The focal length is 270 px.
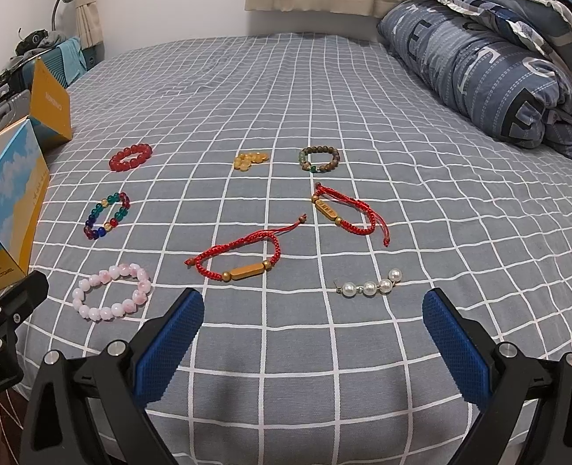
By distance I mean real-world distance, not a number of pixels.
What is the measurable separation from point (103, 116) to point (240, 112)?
15.92 inches

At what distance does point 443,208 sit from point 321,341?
21.6cm

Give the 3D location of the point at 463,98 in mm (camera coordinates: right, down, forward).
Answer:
(423, -325, 494)

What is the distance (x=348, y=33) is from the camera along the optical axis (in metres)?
0.96

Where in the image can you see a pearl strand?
(371,287)

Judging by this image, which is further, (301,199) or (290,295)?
(301,199)

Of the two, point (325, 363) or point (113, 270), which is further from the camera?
point (113, 270)

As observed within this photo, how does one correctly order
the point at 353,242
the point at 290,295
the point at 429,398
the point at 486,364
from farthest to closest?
the point at 353,242 > the point at 290,295 > the point at 429,398 > the point at 486,364

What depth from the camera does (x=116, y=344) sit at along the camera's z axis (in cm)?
7.0

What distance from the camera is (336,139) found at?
39.4cm

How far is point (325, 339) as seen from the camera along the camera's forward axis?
18.3cm

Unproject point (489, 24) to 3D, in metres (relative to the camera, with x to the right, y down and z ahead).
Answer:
(0.477, -0.505, 0.365)

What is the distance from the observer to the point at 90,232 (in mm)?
258

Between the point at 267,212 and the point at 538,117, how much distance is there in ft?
1.79

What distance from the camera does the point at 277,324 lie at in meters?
0.19

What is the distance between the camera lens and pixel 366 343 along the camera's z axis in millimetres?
179

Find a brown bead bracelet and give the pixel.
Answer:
(320, 158)

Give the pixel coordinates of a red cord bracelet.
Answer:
[243, 262]

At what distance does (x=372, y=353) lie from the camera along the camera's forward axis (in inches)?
6.78

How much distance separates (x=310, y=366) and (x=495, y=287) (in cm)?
19.0
